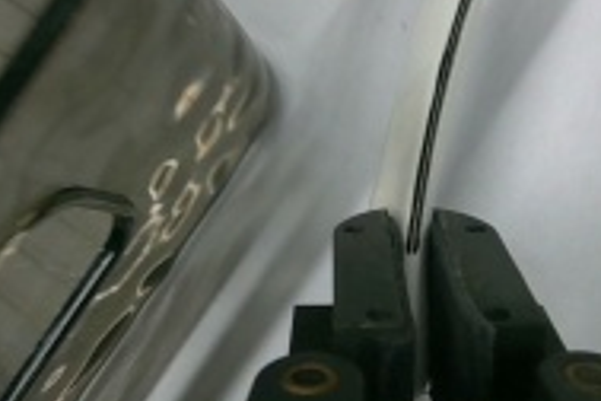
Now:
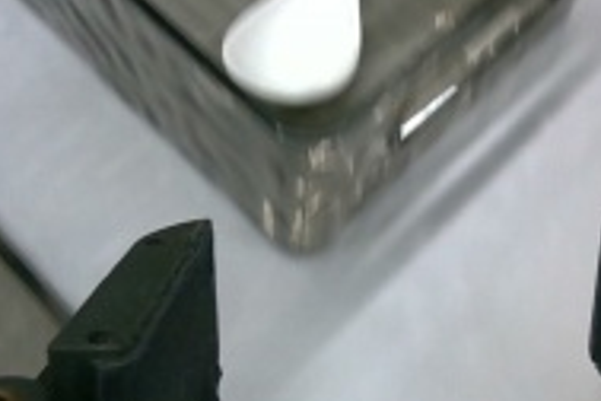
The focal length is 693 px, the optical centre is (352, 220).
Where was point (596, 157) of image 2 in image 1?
out of view
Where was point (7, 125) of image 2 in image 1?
out of view
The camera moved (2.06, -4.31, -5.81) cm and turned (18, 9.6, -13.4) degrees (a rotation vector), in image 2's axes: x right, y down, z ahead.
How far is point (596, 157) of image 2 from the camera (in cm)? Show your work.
Match in image 1: out of view, so can't triangulate
Depth ≈ 24.0 cm
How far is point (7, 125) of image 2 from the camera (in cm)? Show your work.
Match in image 1: out of view, so can't triangulate
Depth ≈ 22.6 cm
